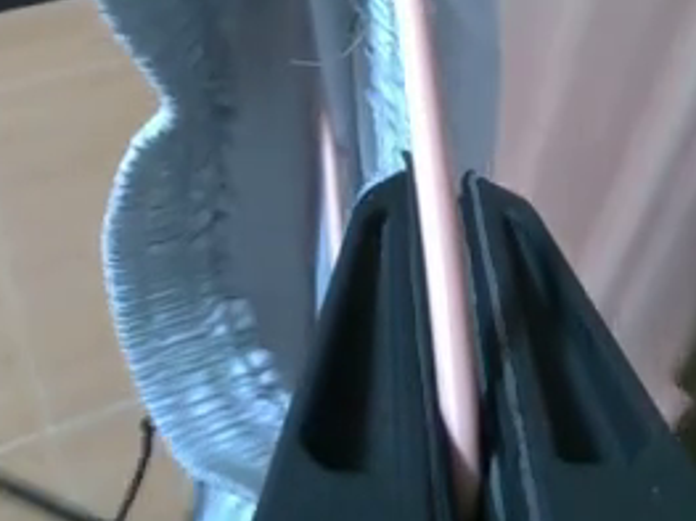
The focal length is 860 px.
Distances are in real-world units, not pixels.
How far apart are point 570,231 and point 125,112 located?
0.924 meters

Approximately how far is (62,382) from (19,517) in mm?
213

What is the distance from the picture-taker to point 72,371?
1.353 m

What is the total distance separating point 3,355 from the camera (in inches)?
54.12

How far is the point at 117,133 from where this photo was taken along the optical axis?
65.16 inches

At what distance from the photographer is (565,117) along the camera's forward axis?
110.8cm

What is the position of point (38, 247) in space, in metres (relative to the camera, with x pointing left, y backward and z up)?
(0.535, -1.505, 0.024)

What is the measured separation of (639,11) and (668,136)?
0.478ft

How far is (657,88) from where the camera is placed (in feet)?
3.138

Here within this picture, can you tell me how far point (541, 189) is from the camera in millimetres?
1228

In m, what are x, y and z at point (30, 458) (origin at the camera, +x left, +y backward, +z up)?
(0.460, -1.269, -0.288)

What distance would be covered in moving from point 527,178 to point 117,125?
837 mm

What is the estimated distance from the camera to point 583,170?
1127mm

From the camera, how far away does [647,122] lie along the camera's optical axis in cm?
99.3

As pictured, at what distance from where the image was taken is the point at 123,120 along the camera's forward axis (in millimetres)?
1679

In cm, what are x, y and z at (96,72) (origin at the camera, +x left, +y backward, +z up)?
(51.0, -175.4, 38.3)
